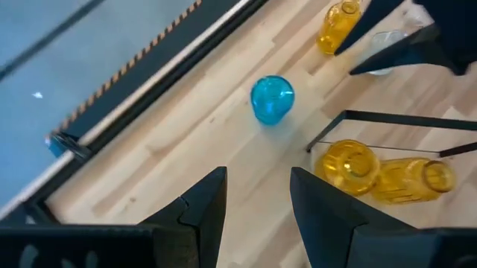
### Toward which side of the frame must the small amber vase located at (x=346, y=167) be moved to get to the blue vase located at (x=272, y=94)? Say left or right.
left

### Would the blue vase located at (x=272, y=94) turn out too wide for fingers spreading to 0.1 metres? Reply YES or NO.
NO

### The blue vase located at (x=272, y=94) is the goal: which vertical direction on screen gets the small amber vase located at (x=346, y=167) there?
up

